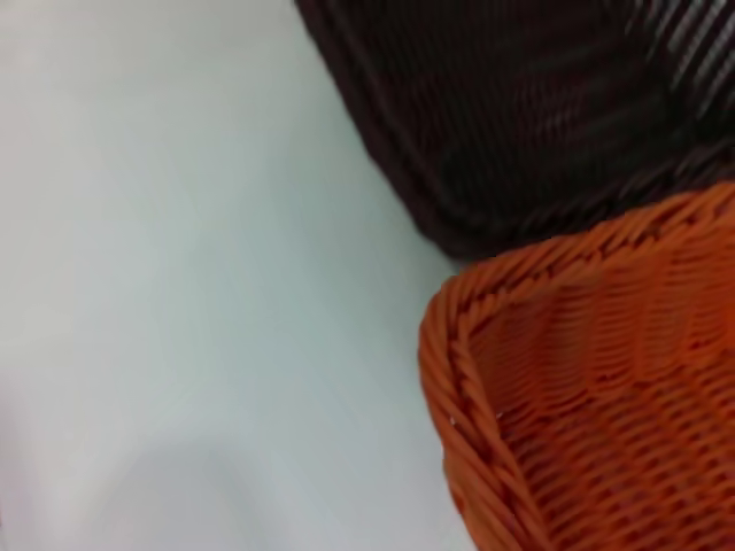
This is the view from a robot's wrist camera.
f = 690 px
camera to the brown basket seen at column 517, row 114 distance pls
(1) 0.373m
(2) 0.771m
(1) 0.373m

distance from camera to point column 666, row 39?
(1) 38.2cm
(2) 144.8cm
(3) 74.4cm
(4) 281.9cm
(1) 38.2cm

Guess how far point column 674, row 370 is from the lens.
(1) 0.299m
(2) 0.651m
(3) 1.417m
(1) 0.299m

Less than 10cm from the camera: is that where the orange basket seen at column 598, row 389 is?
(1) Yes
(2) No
(2) No

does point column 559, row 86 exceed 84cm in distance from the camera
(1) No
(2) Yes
(1) No

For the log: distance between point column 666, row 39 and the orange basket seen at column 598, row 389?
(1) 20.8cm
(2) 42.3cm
(1) 20.8cm

